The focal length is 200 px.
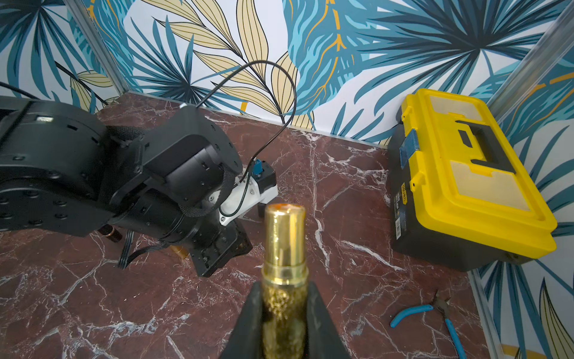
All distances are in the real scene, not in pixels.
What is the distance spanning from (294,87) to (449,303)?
57.6cm

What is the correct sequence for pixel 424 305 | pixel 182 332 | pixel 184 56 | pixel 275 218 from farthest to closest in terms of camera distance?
pixel 184 56 → pixel 424 305 → pixel 182 332 → pixel 275 218

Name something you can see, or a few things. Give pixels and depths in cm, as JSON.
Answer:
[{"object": "yellow plastic toolbox", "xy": [465, 173], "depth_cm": 32.8}, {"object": "glittery gold lipstick tube", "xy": [283, 254], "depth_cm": 7.5}]

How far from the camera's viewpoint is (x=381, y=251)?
0.429m

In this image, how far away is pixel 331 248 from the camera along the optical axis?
430 mm

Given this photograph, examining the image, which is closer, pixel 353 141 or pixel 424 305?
pixel 424 305

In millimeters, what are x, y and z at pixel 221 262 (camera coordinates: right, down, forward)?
(-73, 97, 245)

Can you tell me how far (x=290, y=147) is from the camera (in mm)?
615

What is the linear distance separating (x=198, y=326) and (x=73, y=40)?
0.886 meters

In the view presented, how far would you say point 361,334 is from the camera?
34.1 centimetres

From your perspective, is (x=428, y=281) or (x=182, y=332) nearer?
(x=182, y=332)

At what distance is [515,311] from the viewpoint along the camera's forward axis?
0.366 m

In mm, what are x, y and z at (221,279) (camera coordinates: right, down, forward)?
(-116, 183, 386)

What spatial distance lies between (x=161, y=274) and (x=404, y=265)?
0.482 m

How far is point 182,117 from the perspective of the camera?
0.543 ft

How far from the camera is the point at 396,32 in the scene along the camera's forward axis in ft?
1.521

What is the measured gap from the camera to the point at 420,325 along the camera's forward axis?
35.2 centimetres

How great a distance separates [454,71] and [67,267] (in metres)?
0.923
